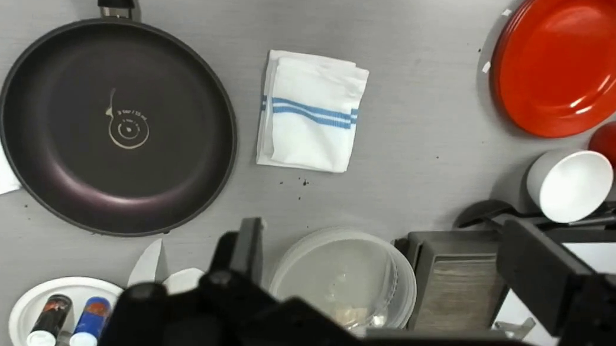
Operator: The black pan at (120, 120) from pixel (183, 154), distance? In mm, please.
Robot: 103 mm.
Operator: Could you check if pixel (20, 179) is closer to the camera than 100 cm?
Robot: Yes.
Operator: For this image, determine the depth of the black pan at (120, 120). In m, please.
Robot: 0.638 m.
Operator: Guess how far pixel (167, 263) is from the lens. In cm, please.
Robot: 74.2 cm.
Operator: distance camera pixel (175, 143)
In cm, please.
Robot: 66.6 cm.
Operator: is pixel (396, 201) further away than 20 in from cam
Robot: Yes.
